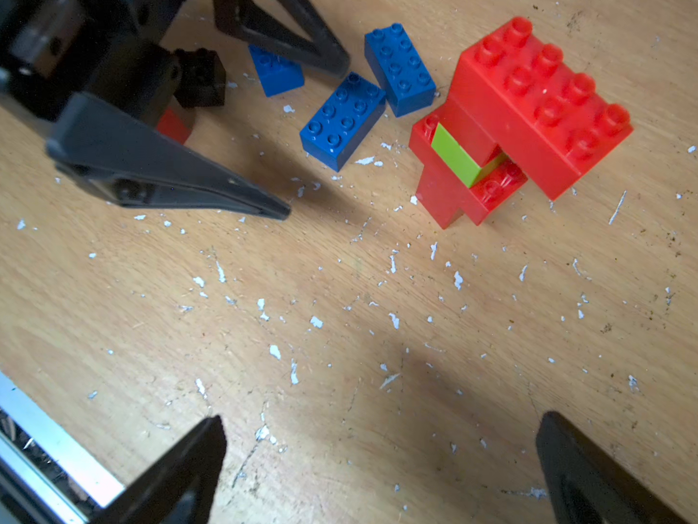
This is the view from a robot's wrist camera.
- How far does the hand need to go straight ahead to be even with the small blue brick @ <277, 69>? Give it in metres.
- ~0.205 metres.
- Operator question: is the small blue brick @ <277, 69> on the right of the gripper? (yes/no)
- No.
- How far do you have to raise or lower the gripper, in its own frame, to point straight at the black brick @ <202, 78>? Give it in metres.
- 0.085 metres up.
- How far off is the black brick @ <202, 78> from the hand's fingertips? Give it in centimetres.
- ~24.4 centimetres.
